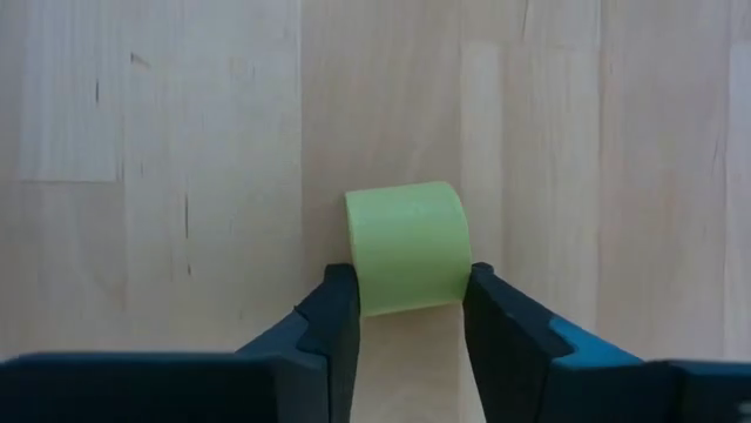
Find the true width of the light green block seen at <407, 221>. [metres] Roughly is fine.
0.03 m.
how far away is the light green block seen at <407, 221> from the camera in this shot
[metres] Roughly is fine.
0.10 m.
